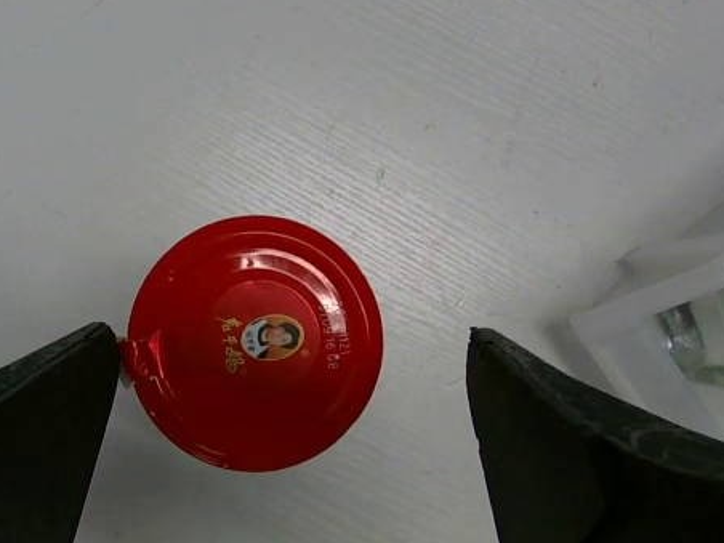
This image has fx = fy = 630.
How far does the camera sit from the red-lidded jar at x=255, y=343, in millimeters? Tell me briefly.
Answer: In camera coordinates, the red-lidded jar at x=255, y=343 has a depth of 155 mm.
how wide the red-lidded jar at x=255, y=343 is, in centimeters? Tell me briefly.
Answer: A grasp on the red-lidded jar at x=255, y=343 requires a jaw opening of about 6.3 cm.
